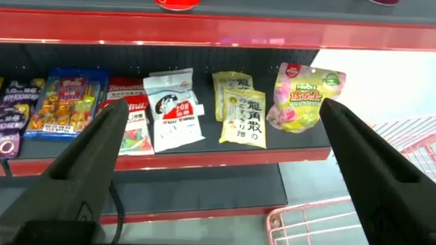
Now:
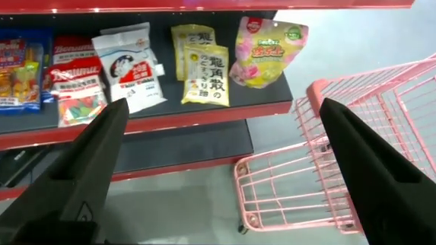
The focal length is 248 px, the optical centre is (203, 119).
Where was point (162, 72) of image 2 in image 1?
[202, 112]
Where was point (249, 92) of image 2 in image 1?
[286, 136]
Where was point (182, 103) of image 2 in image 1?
[219, 142]
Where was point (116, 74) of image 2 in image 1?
[160, 111]
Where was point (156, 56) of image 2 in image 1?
[197, 98]
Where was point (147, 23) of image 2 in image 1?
[191, 69]
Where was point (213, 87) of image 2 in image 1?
[250, 128]
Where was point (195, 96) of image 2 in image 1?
[232, 136]
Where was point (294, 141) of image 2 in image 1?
[330, 195]
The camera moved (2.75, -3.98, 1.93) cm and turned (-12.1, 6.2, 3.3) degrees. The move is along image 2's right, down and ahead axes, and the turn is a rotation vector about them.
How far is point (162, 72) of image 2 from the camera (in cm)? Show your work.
Same point in image 1: (202, 112)
Lens distortion: small
Corrected for the turn = (202, 112) rotated by (12.1, -6.2, -3.3) degrees = (173, 59)
Disparity in y = 59 − 72 = -13 px
Pixels from centre = 59 − 119 = -60 px
Depth = (focal length × move down − pixels from centre × move ahead) / disparity = (248 × (-3.98) − (-60) × 1.93) / (-13) = (-987.04 − (-115.8)) / (-13) = -871.24 / (-13) = 67.0 cm
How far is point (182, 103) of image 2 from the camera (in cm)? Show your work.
Same point in image 1: (219, 142)
Lens distortion: small
Corrected for the turn = (219, 142) rotated by (12.1, -6.2, -3.3) degrees = (192, 89)
Disparity in y = 89 − 103 = -14 px
Pixels from centre = 89 − 119 = -30 px
Depth = (focal length × move down − pixels from centre × move ahead) / disparity = (248 × (-3.98) − (-30) × 1.93) / (-14) = (-987.04 − (-57.9)) / (-14) = -929.14 / (-14) = 66.4 cm
